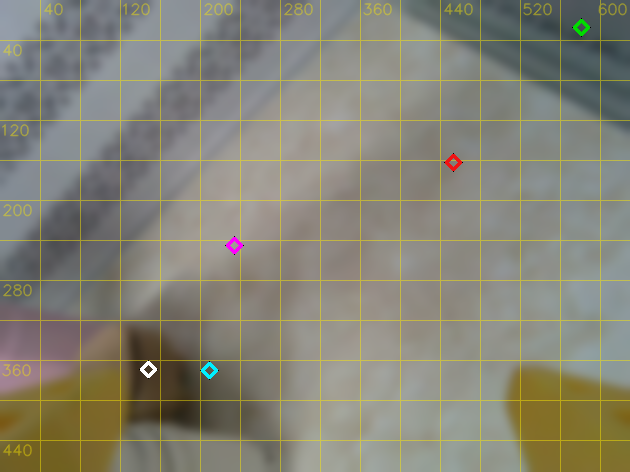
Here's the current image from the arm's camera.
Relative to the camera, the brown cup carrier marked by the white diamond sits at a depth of 0.358 m.
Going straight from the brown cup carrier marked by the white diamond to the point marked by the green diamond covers 0.504 m.
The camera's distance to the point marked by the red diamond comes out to 0.346 m.
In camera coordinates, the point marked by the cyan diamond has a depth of 0.412 m.
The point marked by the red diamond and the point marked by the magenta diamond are 0.261 m apart.
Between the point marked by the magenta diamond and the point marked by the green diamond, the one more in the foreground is the point marked by the green diamond.
